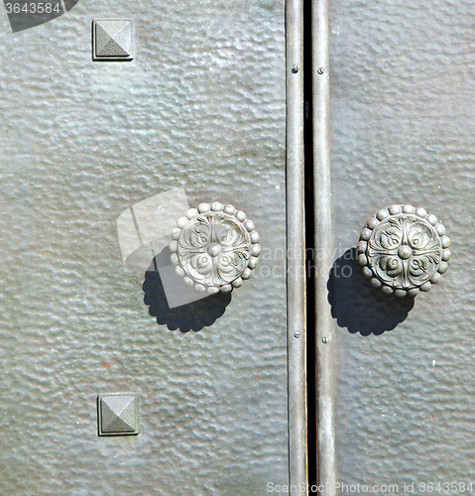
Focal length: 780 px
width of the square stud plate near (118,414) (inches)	2
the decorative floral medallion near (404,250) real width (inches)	4
